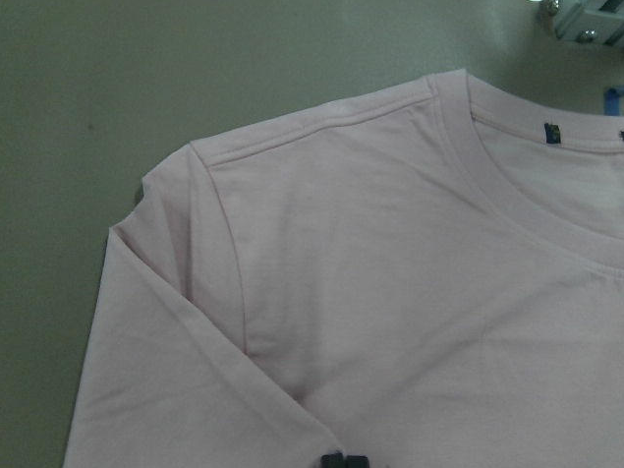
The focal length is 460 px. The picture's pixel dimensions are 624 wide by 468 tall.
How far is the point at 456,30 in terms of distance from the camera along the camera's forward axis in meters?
0.267

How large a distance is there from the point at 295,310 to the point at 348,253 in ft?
0.121

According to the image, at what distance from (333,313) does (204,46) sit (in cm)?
15.3

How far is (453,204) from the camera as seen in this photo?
0.231m

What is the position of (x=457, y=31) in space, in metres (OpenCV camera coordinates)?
(0.085, -0.118, 0.267)

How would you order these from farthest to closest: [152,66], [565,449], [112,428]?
[152,66] > [565,449] > [112,428]

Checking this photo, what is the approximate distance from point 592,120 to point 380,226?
0.145 m

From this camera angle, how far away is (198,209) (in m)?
0.212

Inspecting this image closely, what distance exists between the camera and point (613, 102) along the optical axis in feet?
0.872

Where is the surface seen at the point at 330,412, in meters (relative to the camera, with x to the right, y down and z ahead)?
(0.008, 0.075, 0.191)

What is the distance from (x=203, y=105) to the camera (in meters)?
0.229

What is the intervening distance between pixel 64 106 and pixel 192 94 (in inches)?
2.36

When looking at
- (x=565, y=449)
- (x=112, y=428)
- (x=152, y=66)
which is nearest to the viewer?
(x=112, y=428)

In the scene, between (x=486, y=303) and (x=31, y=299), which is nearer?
(x=31, y=299)

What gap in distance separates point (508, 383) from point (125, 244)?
182 mm

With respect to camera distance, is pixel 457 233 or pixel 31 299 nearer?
pixel 31 299

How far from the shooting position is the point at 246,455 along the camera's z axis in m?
0.178

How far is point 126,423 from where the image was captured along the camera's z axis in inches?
7.09

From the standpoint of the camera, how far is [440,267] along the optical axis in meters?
0.219

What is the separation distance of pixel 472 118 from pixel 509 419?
15.3 cm

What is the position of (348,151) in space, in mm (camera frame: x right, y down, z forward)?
(18, -42, 232)

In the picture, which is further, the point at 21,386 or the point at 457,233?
the point at 457,233

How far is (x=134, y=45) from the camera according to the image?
234 millimetres
